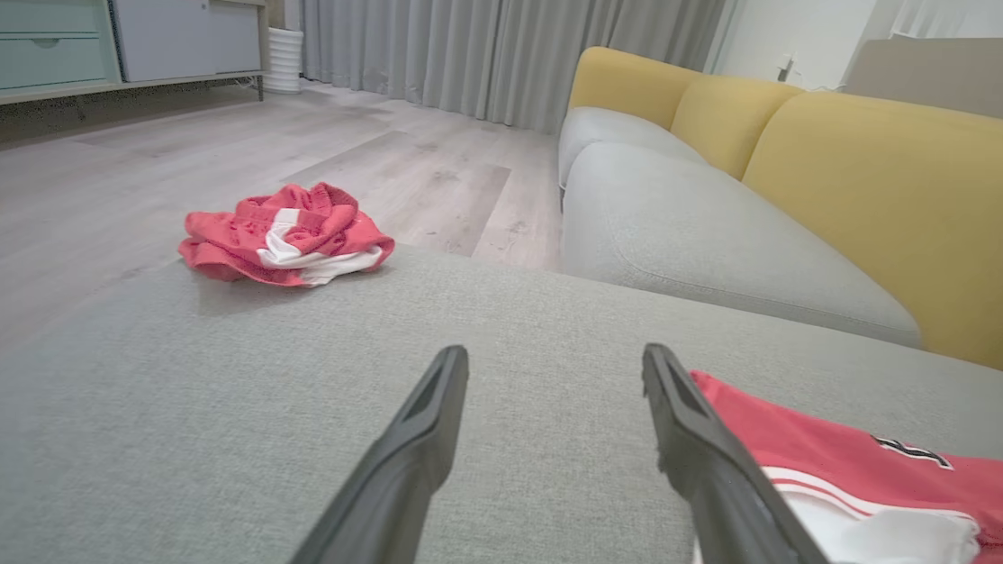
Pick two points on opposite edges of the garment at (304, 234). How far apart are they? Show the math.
Actual size ≈ 13.9 cm
Edge pixels: (190, 267), (367, 217)
Size in the image = √((367 − 190)² + (267 − 217)²) = 184 px
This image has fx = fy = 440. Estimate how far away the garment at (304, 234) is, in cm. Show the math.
Distance = focal length × actual size ÷ size in the image = 440 × 13.9 ÷ 184 = 33.2 cm
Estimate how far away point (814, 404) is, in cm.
34.2
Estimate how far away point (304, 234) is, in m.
0.354
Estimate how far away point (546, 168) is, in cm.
251.6
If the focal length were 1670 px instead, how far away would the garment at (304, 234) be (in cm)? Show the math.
Distance = focal length × actual size ÷ size in the image = 1670 × 13.9 ÷ 184 = 126.2 cm
